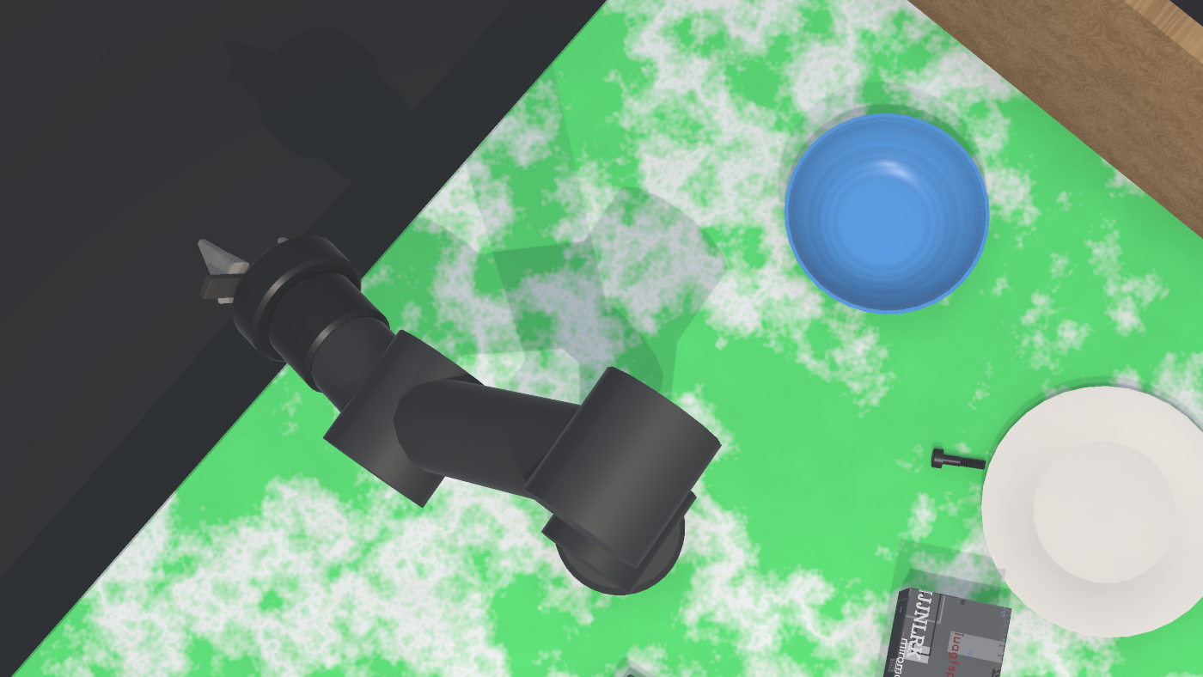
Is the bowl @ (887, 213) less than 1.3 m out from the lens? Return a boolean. False
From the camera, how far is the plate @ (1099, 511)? Approx. 1.83 m.
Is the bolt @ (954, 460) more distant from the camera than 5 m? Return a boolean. False
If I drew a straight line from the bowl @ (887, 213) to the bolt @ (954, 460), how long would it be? Approx. 0.20 m.
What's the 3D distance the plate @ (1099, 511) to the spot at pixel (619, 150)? Approx. 0.47 m.
